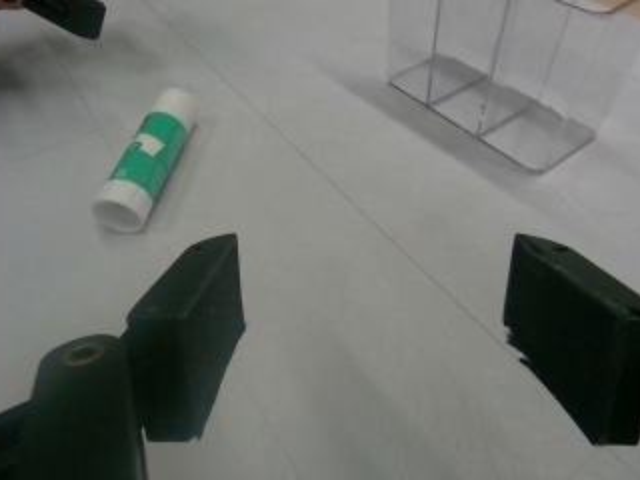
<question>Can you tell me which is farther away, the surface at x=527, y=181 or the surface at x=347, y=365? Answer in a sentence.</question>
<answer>Measured from the camera, the farther of the surface at x=527, y=181 and the surface at x=347, y=365 is the surface at x=527, y=181.</answer>
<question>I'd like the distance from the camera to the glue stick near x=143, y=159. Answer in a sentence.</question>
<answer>The glue stick near x=143, y=159 appears at a camera distance of 227 millimeters.</answer>
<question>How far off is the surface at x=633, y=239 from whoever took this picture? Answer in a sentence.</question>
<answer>The distance from the camera to the surface at x=633, y=239 is 199 millimeters.</answer>
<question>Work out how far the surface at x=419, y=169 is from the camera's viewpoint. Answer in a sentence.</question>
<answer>The z-distance from the camera to the surface at x=419, y=169 is 241 millimeters.</answer>
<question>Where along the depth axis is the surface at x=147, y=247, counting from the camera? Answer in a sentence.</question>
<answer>Relative to the camera, the surface at x=147, y=247 sits at a depth of 221 millimeters.</answer>
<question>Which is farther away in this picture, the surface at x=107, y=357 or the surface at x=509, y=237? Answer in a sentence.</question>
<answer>Comparing how far the surface at x=107, y=357 and the surface at x=509, y=237 are from the camera, the farther is the surface at x=509, y=237.</answer>
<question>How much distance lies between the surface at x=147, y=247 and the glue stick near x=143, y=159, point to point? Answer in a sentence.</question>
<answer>A string stretched from the surface at x=147, y=247 to the glue stick near x=143, y=159 would measure 46 millimeters.</answer>
